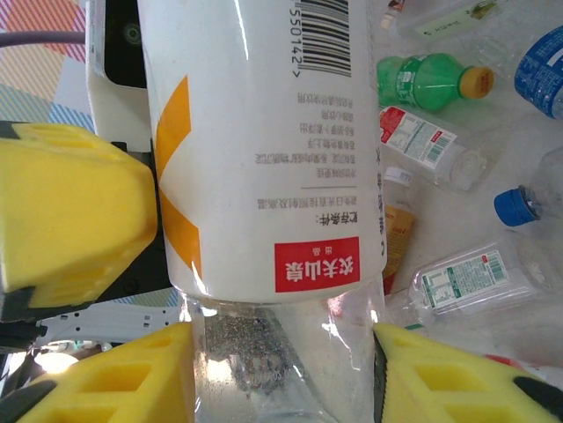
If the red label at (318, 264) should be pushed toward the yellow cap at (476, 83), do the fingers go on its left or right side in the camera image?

left

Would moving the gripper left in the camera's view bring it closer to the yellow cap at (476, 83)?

no

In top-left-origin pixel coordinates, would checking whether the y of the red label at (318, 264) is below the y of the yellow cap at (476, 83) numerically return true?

no

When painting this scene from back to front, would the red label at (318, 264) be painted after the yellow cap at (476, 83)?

yes

